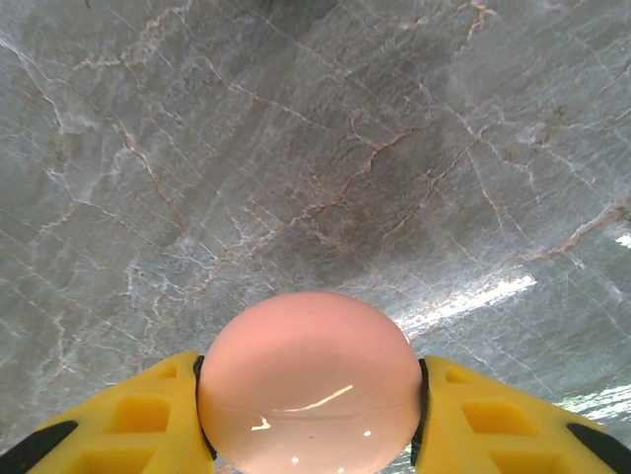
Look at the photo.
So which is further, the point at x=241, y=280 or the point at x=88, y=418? The point at x=241, y=280
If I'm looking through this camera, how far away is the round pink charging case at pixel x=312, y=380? 70 mm
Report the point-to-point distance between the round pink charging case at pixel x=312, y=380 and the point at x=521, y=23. 98 mm
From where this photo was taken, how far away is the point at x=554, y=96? 99 mm
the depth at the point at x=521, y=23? 95 mm
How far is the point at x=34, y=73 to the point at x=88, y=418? 114 mm
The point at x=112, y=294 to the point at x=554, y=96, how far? 161 mm
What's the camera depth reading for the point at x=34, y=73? 122 mm
